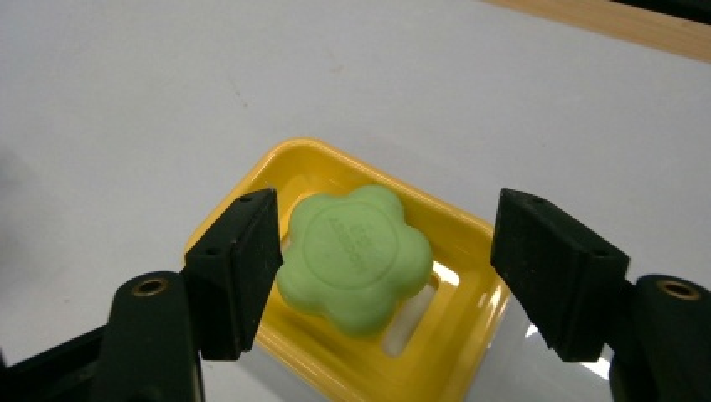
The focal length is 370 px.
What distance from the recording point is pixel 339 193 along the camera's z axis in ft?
0.641

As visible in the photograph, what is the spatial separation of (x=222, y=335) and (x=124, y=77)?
0.923ft

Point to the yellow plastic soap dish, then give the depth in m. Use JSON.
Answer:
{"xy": [361, 362], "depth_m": 0.157}

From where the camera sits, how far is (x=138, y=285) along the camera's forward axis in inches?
2.63

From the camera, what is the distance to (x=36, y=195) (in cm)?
22.7

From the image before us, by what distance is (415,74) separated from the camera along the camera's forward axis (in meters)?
0.258

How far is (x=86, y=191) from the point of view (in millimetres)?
226

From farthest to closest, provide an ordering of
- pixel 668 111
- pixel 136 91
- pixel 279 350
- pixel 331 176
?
1. pixel 136 91
2. pixel 668 111
3. pixel 331 176
4. pixel 279 350

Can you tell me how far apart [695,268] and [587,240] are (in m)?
0.161

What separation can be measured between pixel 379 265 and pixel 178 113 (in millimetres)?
195

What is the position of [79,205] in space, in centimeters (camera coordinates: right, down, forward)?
(-16.8, 0.3, 22.1)

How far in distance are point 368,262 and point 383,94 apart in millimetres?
146

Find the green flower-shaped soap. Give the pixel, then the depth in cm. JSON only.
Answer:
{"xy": [358, 255], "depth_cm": 14.4}

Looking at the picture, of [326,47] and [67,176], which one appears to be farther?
[326,47]

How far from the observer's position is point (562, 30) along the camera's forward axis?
271 millimetres

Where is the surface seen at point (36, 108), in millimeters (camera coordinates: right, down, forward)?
(-235, -68, 266)

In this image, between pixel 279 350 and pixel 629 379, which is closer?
pixel 629 379

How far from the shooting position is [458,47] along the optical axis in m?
0.269

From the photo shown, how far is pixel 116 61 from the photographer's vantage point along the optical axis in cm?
28.7
